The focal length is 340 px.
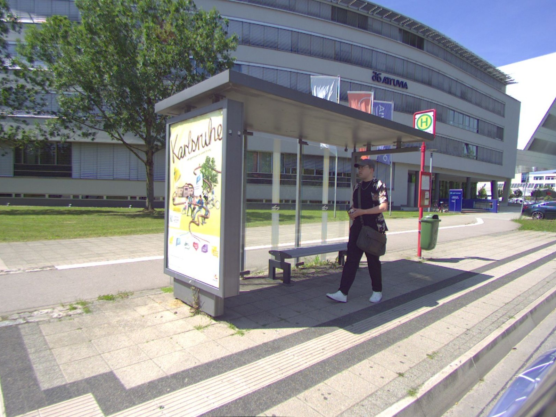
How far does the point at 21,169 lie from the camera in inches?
961

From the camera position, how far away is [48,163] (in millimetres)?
24554

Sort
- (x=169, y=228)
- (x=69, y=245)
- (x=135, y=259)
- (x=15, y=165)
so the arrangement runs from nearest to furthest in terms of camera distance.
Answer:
(x=169, y=228) < (x=135, y=259) < (x=69, y=245) < (x=15, y=165)

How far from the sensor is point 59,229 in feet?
30.1

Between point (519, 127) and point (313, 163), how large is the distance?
1620 inches

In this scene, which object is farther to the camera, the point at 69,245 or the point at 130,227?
the point at 130,227

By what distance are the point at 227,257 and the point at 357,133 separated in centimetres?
332

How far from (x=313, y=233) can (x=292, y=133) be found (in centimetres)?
583

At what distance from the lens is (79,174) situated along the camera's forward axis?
24971 mm

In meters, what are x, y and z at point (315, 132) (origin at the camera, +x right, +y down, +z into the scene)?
(0.58, -1.17, 5.58)

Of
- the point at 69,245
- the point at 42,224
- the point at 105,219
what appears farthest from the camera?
the point at 105,219

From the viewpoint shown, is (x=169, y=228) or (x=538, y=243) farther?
(x=538, y=243)

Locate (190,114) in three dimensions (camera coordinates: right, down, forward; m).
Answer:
(-0.99, -1.01, 3.79)

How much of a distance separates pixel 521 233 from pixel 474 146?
3530 cm

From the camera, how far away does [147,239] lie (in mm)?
8371

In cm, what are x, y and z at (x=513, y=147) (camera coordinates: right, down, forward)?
(3406, -849, 5279)

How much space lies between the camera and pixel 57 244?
7.15 meters

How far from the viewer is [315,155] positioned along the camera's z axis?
30680mm

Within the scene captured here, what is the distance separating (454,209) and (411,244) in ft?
81.2

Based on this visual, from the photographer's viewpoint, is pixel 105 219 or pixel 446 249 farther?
pixel 105 219

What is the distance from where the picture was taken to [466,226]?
15.9m

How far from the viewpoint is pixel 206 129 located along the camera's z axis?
3589mm

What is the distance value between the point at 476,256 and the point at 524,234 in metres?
7.01
